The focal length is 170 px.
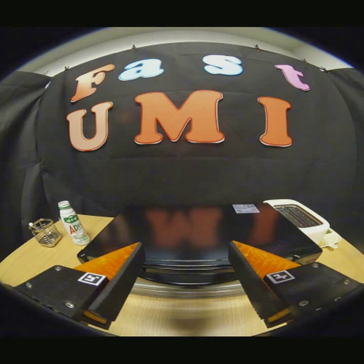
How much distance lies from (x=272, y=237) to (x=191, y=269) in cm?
14.5

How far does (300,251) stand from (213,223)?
6.64 inches

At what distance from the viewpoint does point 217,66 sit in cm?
59.0

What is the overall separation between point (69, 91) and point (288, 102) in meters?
1.267

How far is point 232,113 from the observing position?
2.165ft

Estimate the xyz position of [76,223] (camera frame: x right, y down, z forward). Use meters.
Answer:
(-0.365, 0.157, 0.469)

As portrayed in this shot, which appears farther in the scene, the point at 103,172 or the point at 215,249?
the point at 103,172

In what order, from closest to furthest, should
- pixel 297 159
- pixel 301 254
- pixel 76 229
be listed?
1. pixel 301 254
2. pixel 76 229
3. pixel 297 159

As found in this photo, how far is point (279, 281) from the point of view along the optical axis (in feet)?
0.201

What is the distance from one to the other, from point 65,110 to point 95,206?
740 millimetres

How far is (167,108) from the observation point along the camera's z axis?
689mm

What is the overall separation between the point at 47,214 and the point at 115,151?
2.740 feet

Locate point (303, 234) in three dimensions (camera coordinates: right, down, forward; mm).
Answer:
(207, 100, 211)

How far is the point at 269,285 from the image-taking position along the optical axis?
6.3cm

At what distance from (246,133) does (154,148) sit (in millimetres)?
433

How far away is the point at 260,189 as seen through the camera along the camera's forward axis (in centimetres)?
75.0

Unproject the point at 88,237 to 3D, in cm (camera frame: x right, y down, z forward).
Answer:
(-37.0, 24.7, 54.1)

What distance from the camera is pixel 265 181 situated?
2.408 feet

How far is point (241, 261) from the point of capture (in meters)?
0.109

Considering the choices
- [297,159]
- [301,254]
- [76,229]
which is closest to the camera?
[301,254]

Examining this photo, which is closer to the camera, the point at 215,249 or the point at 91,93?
the point at 215,249

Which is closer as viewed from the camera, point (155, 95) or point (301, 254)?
point (301, 254)

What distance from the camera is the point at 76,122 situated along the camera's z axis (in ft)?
2.498
